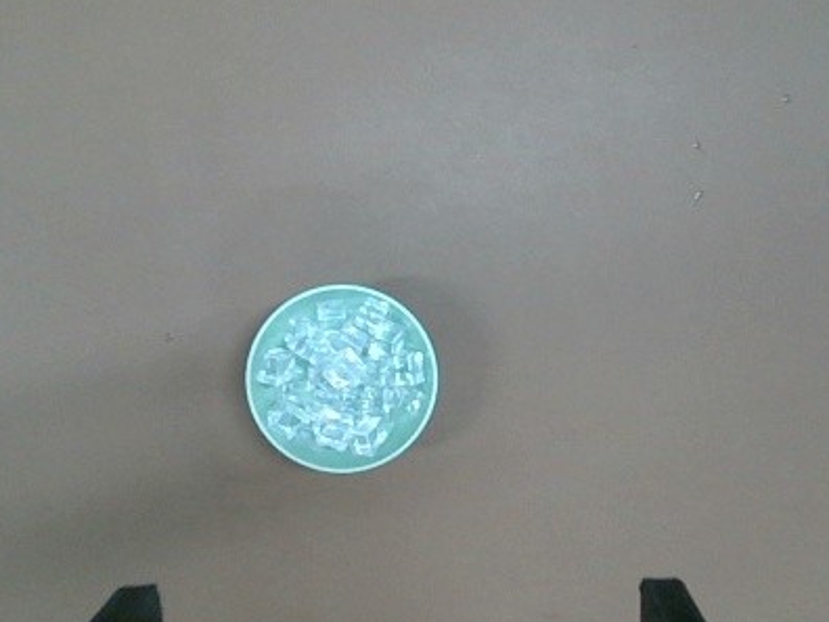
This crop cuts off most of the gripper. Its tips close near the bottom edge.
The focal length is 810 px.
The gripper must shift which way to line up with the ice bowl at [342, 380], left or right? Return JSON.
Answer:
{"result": "left"}
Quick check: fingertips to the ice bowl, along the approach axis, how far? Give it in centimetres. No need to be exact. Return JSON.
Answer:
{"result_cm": 42}
